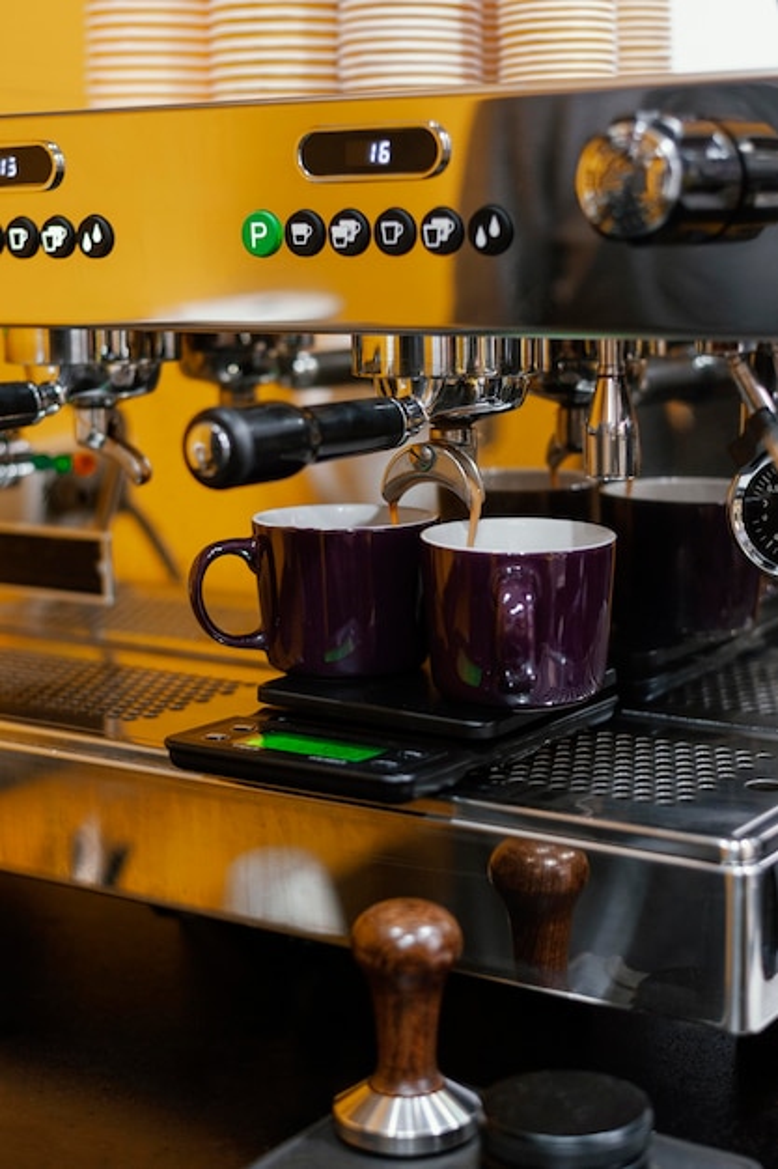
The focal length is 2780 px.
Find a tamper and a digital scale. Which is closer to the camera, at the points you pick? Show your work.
Tamper: pixel (405, 1035), depth ≈ 107.1 cm
Digital scale: pixel (374, 738), depth ≈ 121.9 cm
Depths: 107.1 < 121.9
Closer: tamper
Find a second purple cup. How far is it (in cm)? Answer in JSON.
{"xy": [329, 589], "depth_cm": 125.9}
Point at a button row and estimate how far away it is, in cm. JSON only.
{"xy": [381, 232], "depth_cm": 117.1}
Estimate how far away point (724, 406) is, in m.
1.51
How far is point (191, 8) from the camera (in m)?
1.36
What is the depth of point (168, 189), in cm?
124.3
